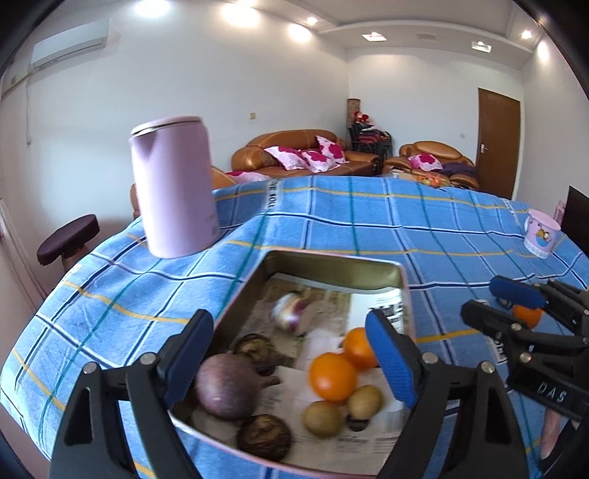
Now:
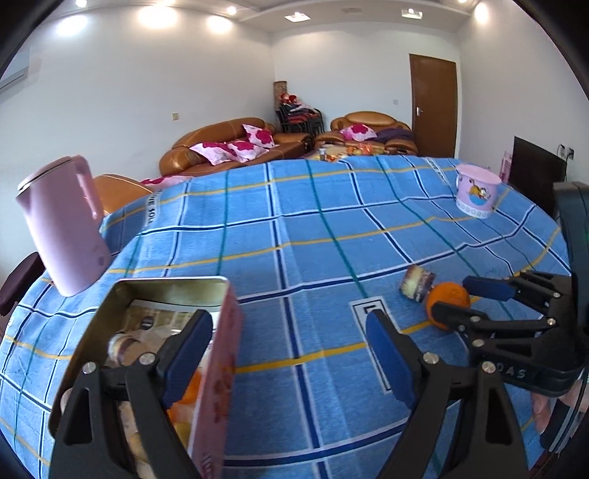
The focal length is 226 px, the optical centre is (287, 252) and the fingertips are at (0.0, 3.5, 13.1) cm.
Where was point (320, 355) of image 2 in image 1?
[458, 333]
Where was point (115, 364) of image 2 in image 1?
[283, 329]
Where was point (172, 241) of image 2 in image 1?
[302, 228]
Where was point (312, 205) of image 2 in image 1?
[424, 222]
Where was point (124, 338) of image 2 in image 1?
[293, 304]
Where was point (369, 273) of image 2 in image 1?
[475, 283]
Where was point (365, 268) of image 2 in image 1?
[472, 279]
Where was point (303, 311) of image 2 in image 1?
[439, 302]
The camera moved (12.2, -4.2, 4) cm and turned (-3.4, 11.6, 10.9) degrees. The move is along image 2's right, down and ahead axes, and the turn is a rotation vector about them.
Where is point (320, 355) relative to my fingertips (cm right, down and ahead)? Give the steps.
Same point in image 1: (458, 333)
Lens distortion: too large to triangulate
Estimated depth ≈ 17.0 cm
Right of the camera ≈ 2.7 cm
Down from the camera ≈ 8.4 cm
Offset = (right, down, depth) - fingertips = (2.7, 8.4, 17.0) - (0.0, 3.5, 13.1) = (2.7, 4.9, 3.9) cm
Between the fingers? no
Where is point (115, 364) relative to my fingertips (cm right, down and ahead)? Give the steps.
Same point in image 1: (283, 329)
Lens distortion: too large to triangulate
Estimated depth ≈ 14.2 cm
Right of the camera ≈ -15.8 cm
Down from the camera ≈ 10.3 cm
Offset = (right, down, depth) - fingertips = (-15.8, 10.3, 14.2) - (0.0, 3.5, 13.1) = (-15.8, 6.8, 1.1) cm
Between the fingers? no
